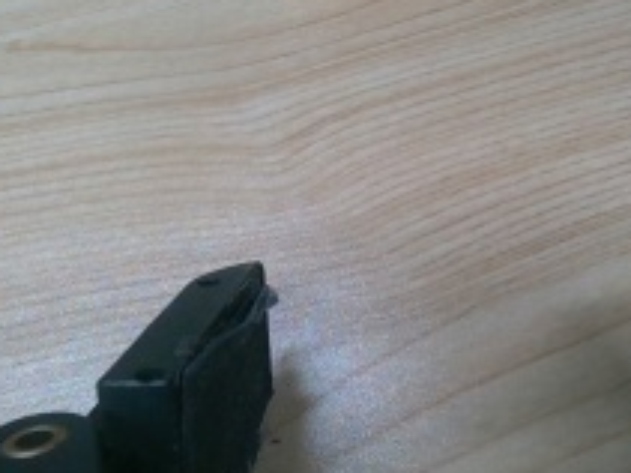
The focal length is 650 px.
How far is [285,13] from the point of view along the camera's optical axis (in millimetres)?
159

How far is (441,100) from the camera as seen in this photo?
14.0cm

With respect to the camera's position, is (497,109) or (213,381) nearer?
(213,381)

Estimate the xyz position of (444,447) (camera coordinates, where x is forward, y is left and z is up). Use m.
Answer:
(0.099, -0.020, -0.033)

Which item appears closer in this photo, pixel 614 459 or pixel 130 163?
pixel 614 459

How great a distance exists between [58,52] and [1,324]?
6.8cm

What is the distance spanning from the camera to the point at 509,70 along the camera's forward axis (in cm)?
14.3

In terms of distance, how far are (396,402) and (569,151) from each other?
0.064 m

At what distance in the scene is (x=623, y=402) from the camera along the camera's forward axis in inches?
3.93

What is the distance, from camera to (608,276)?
113 millimetres

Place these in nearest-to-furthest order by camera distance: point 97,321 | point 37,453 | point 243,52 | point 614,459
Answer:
point 37,453
point 614,459
point 97,321
point 243,52

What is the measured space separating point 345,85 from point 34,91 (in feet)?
0.221

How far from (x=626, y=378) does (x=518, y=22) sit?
0.292ft

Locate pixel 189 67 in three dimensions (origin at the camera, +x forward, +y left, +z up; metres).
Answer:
(0.152, 0.027, 0.037)

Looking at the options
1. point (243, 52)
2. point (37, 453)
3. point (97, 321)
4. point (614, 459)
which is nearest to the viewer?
point (37, 453)

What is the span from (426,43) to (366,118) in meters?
0.027

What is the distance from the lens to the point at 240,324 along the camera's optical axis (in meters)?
0.083

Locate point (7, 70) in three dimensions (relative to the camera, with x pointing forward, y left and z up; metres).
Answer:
(0.156, 0.067, 0.037)

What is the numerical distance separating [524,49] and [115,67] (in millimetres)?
92

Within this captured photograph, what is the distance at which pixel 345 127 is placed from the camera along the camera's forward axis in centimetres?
13.8

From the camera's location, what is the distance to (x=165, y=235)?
0.418ft

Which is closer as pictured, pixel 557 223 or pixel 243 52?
pixel 557 223

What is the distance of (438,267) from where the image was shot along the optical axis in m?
0.117
